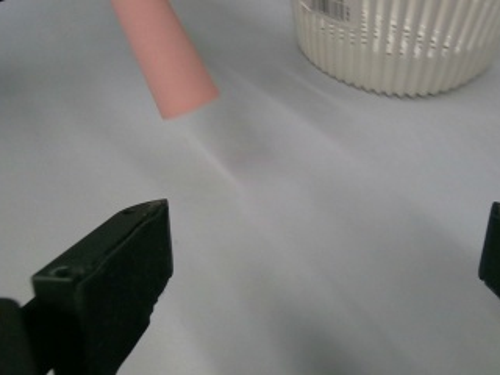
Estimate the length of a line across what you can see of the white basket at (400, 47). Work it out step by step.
True size ≈ 12.9 cm
Edge pixels: (300, 48), (497, 48)
Size in pixels = 497 − 300 = 197 px
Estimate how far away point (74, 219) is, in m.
0.186
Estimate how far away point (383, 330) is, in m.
0.136
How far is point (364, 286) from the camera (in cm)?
14.8
